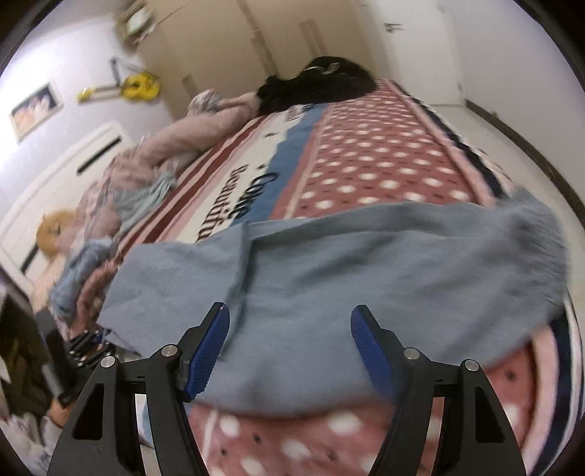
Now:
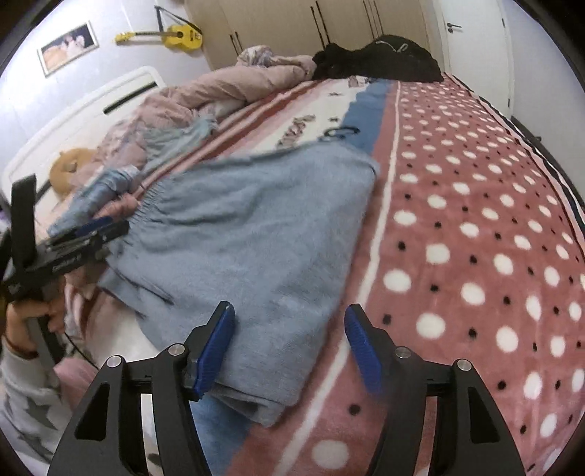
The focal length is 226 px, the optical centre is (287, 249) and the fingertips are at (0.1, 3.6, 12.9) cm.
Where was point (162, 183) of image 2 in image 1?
[134, 249]
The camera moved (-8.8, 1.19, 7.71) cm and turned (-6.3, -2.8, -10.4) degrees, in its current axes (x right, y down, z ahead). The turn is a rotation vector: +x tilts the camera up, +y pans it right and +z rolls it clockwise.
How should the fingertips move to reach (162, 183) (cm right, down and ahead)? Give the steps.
In image 1: (134, 249)
Lens distortion: too large to triangulate
Depth ≈ 25.4 cm
Right of the camera ≈ -16.4 cm
Down from the camera ≈ -8.6 cm
Offset = (right, down, depth) − fingertips = (-16.4, -8.6, 25.4) − (0.1, 3.6, 12.9) = (-16.5, -12.2, 12.5) cm
Between the fingers? no
